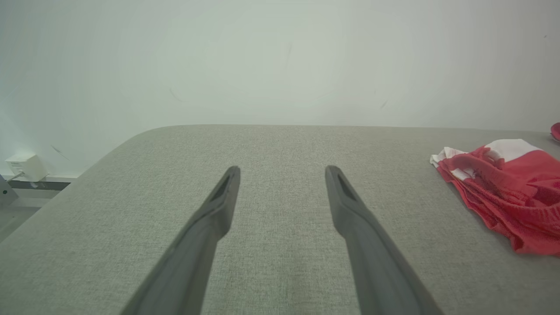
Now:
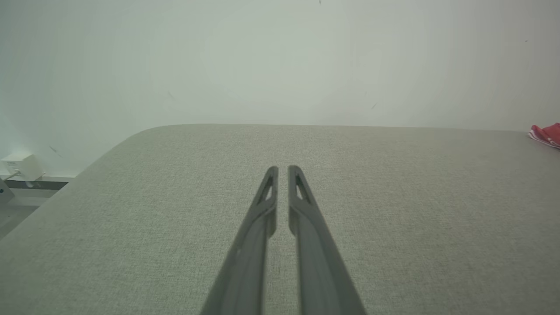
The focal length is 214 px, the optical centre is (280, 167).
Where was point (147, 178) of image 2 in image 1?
[145, 184]
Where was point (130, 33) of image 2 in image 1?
[131, 31]
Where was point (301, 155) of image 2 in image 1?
[308, 159]
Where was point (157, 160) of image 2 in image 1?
[156, 164]
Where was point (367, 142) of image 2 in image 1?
[379, 145]
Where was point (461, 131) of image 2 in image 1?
[479, 132]
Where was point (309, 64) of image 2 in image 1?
[316, 62]
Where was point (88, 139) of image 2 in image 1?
[91, 139]
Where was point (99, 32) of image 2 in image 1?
[100, 30]
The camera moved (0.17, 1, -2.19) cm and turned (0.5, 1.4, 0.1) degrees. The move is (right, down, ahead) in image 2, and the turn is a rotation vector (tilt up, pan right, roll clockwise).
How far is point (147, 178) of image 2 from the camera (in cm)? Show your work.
In image 1: (145, 184)
Lens distortion: small
Without the rotation = (145, 184) rotated by (-0.5, -1.4, -0.1) degrees = (138, 186)
Disparity in x = 138 - 147 = -9 px, too small to triangulate
Depth by eye: about 30.6 cm
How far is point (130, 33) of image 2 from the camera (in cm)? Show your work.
In image 1: (131, 31)
Lens distortion: too large to triangulate
Depth by eye: about 53.0 cm
